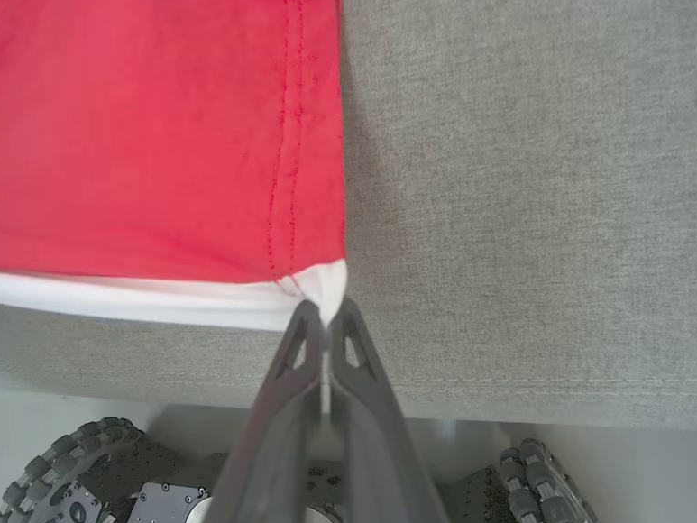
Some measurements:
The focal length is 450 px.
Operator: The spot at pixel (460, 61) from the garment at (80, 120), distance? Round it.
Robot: 0.16m
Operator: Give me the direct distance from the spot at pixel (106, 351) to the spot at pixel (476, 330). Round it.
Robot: 0.18m
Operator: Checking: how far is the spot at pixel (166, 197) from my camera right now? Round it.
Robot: 0.18m
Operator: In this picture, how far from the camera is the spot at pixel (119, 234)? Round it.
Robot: 0.18m
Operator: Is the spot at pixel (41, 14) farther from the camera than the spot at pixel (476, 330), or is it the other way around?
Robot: the spot at pixel (41, 14)
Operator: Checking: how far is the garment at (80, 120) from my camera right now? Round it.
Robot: 0.19m
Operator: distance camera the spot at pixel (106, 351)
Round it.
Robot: 0.21m
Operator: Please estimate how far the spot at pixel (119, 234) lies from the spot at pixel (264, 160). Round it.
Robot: 0.07m
